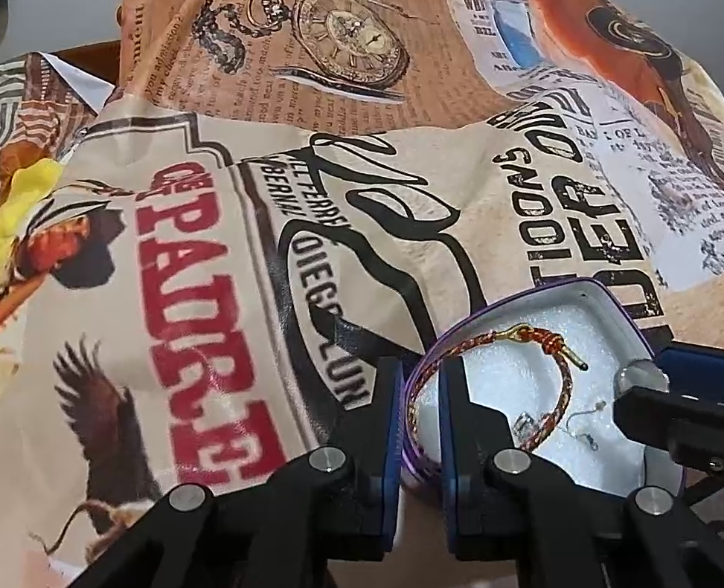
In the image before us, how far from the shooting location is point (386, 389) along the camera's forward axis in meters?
0.105

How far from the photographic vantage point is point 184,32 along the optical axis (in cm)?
31.9

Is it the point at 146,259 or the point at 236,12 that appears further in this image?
the point at 236,12

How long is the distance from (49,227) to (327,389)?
5.61 inches

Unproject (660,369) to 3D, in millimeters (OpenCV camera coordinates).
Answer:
(97, 27, 127)

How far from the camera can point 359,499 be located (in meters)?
0.076

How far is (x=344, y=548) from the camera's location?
0.071m

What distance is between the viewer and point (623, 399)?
11.7 cm

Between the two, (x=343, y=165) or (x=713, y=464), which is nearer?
(x=713, y=464)

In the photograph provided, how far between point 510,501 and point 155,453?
0.375ft

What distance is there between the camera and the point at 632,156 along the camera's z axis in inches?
10.63

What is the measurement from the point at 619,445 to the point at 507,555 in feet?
0.305

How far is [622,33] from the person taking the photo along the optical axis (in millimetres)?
488

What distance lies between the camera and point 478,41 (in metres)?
0.504

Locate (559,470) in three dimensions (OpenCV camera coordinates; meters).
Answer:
(0.035, 0.033, 0.073)

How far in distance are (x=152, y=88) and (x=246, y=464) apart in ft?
0.975

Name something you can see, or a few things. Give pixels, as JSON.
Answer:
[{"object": "red-and-gold braided cord bracelet", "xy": [563, 366]}]

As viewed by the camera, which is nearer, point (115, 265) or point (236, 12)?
point (115, 265)
